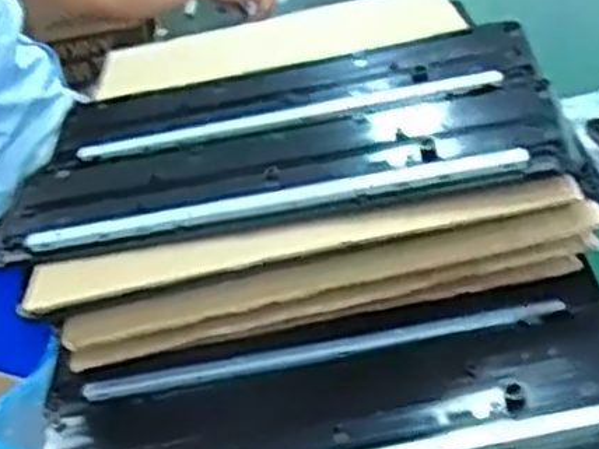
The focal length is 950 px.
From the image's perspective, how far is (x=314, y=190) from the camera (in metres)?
0.559

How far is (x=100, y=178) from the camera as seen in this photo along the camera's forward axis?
0.641 metres

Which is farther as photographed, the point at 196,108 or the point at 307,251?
the point at 196,108

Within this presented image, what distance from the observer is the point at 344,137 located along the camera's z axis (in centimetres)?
62.0

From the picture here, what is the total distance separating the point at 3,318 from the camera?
4.438 ft

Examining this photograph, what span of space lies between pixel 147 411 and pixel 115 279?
0.087m

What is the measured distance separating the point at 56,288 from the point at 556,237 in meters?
0.290

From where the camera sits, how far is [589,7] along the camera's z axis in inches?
75.50

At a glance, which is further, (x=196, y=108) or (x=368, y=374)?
(x=196, y=108)

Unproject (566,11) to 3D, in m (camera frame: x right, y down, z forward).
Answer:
(0.547, -0.433, 1.979)

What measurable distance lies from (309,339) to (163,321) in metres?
0.095

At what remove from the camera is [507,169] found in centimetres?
53.7

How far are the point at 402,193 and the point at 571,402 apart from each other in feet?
0.496

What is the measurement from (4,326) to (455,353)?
950 mm

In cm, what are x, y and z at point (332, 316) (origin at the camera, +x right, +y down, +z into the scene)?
(2.0, 5.7, 57.8)

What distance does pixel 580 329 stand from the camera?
1.755 ft

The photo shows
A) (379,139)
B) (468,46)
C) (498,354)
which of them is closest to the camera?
(498,354)

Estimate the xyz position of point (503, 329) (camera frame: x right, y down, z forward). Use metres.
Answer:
(0.120, 0.062, 0.553)

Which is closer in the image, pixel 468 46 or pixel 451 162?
pixel 451 162

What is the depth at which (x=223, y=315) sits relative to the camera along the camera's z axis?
1.800 ft

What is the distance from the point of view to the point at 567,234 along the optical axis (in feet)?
1.787

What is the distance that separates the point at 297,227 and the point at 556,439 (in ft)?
0.620

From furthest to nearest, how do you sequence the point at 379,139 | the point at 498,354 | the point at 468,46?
the point at 468,46, the point at 379,139, the point at 498,354
